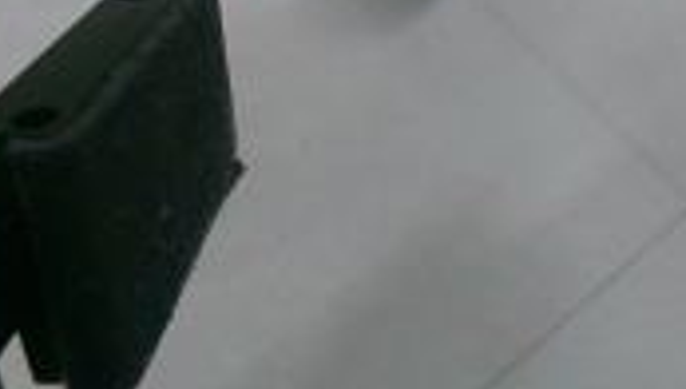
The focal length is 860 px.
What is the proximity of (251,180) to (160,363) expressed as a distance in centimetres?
3.3

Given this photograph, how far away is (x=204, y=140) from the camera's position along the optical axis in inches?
4.12

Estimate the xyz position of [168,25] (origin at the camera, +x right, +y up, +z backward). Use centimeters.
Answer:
(-1.8, 1.8, -9.5)

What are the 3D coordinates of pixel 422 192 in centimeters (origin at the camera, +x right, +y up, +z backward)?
(1.4, 0.0, -14.6)

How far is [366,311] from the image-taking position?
13.9 cm

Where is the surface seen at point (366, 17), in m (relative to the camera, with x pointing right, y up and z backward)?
(0.005, 0.033, -0.162)

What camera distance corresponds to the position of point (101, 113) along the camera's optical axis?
80 mm

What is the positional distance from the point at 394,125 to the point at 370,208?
16 millimetres

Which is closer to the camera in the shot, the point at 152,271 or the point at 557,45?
the point at 152,271

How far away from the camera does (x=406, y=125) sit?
0.15 meters

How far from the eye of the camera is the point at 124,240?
85mm

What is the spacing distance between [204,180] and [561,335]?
0.06 meters

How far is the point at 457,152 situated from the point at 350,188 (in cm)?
1.9

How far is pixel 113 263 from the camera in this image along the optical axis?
8.3 centimetres

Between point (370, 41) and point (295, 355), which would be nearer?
point (295, 355)

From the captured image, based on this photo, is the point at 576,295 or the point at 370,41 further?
the point at 370,41

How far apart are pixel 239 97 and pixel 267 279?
1.39 inches

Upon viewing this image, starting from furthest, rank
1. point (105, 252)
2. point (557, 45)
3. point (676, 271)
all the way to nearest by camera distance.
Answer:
point (557, 45)
point (676, 271)
point (105, 252)

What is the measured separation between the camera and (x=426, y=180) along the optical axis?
0.15 m

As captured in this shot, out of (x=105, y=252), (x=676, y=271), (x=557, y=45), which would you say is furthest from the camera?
(x=557, y=45)

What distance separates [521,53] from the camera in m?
0.15

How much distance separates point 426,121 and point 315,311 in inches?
1.49

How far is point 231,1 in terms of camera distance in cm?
16.9
